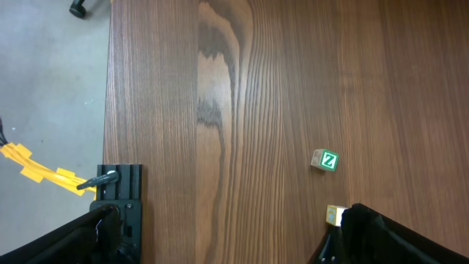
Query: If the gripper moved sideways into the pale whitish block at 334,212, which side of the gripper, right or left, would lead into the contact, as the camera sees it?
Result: Right
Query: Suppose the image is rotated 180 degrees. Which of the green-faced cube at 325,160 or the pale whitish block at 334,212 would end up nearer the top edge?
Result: The pale whitish block
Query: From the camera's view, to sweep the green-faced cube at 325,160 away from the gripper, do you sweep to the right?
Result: Yes
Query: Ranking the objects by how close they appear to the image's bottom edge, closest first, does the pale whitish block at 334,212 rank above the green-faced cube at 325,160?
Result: Yes
